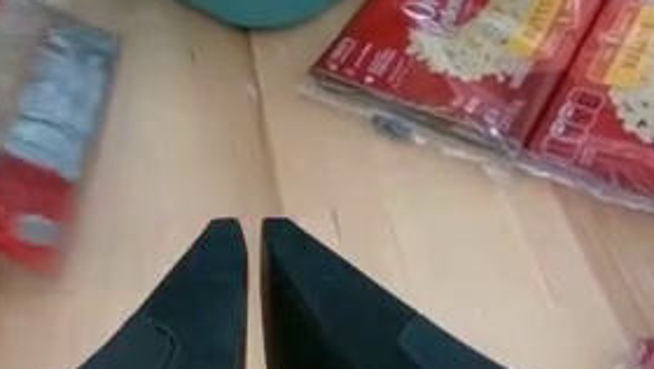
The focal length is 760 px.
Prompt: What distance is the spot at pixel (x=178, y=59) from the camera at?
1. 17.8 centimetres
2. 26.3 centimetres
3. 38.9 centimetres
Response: 3

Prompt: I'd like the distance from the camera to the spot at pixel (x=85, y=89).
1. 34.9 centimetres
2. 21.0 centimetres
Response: 1

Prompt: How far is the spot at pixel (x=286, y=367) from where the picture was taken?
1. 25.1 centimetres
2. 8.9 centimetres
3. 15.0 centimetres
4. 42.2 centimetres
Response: 2

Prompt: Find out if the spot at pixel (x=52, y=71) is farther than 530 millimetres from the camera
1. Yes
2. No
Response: 2

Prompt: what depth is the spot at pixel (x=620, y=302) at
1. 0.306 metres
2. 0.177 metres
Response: 1

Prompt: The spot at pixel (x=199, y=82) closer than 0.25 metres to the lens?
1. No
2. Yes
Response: 1

